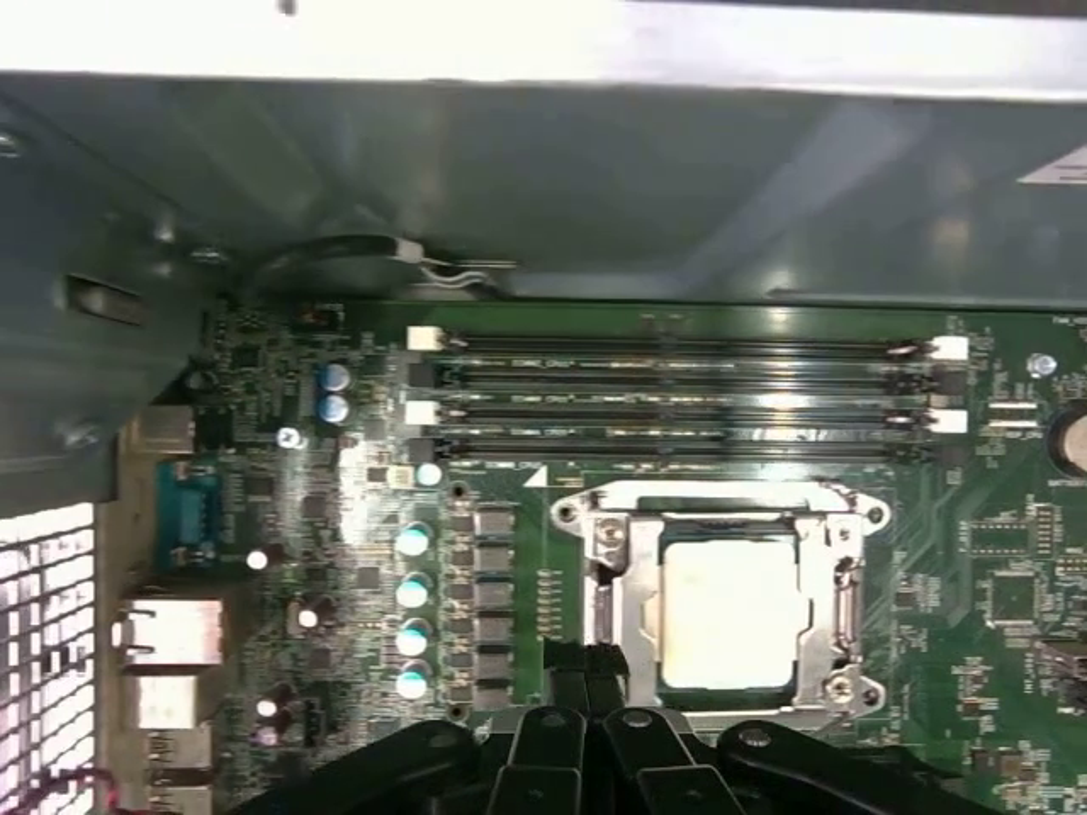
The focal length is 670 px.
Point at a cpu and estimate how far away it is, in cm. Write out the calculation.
Location: (731, 612)
Edges: (732, 539), (732, 688)
Span in the image = 688 − 539 = 149 px
Real span ≈ 4.5 cm
Distance from the camera = focal length × real span / span in the image = 670 × 4.5 / 149 = 20.2 cm
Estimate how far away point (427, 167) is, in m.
0.11
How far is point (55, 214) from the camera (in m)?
0.10
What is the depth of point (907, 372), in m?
0.20
